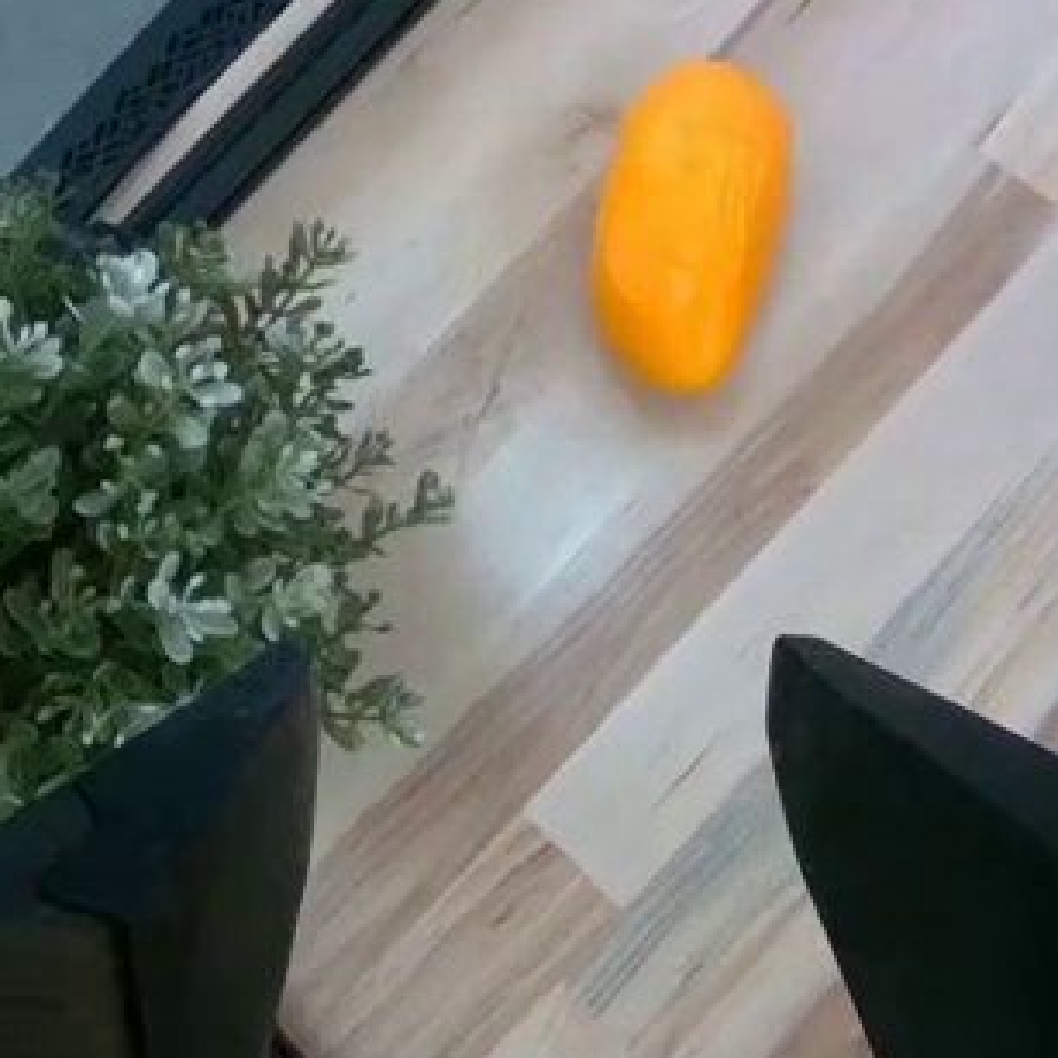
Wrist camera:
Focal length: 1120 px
<question>What horizontal direction, left or right, takes the bushy potted plant at (1, 501) to the orange pepper at (690, 208) in this picture?
Options: left | right</question>
<answer>right</answer>
<question>which direction in depth does the orange pepper at (690, 208) travel to get to the bushy potted plant at (1, 501): farther from the camera or closer to it?
Options: closer | farther</question>
<answer>closer</answer>
<question>Is the orange pepper at (690, 208) skinnier than 0.03 m?
Options: Yes | No</question>
<answer>No</answer>
<question>To get to the orange pepper at (690, 208), does the bushy potted plant at (1, 501) need to travel up or down in the frame?
Options: down | up</question>
<answer>up</answer>
